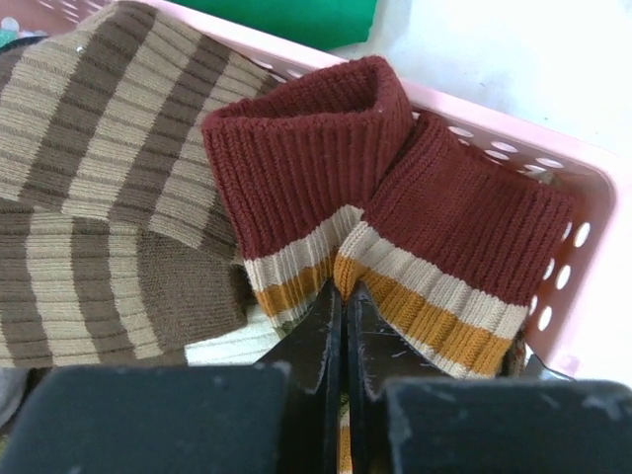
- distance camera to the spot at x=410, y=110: 122 millimetres
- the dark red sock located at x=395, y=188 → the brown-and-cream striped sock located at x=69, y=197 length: 88 millimetres
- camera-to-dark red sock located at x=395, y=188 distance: 122 millimetres
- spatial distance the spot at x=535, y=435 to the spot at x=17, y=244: 139 millimetres
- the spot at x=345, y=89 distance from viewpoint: 119 millimetres
